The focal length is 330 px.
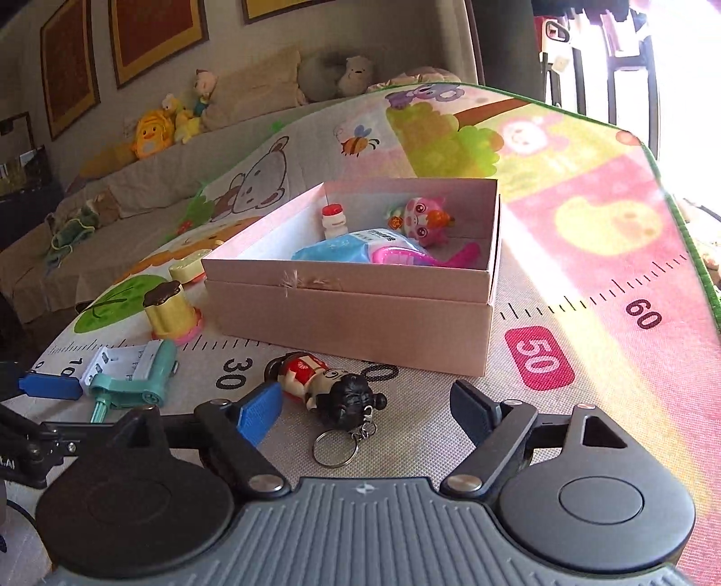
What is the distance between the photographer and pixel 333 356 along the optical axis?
0.218m

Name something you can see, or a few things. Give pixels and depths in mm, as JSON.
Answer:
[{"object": "play mat", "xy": [586, 253], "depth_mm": 262}, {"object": "doll keychain", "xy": [324, 388], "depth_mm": 161}, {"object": "pink cardboard box", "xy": [351, 316], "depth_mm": 191}, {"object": "yellow pudding toy", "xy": [168, 311], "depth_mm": 249}]

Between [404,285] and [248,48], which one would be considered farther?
[248,48]

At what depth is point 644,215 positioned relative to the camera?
0.252 m

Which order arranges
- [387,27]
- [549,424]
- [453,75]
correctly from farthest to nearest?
[387,27] → [453,75] → [549,424]

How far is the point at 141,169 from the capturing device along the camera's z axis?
4.355ft

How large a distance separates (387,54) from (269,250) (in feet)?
4.291

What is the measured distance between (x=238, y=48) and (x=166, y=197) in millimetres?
808

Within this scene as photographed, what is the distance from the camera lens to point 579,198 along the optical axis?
0.323 meters

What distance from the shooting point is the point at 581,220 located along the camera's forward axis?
0.976ft

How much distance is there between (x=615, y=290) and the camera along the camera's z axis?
21.3 centimetres

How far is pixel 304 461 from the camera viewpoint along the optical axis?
0.154 m

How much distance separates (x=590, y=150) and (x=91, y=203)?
2074 mm

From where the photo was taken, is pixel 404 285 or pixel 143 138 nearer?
pixel 404 285

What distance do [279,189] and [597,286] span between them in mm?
626

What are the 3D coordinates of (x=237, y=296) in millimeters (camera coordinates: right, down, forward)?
(-88, -6, 222)

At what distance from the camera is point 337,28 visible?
3.551 ft

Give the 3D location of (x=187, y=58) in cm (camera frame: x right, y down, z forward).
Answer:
(-90.1, -124.9, 118.2)
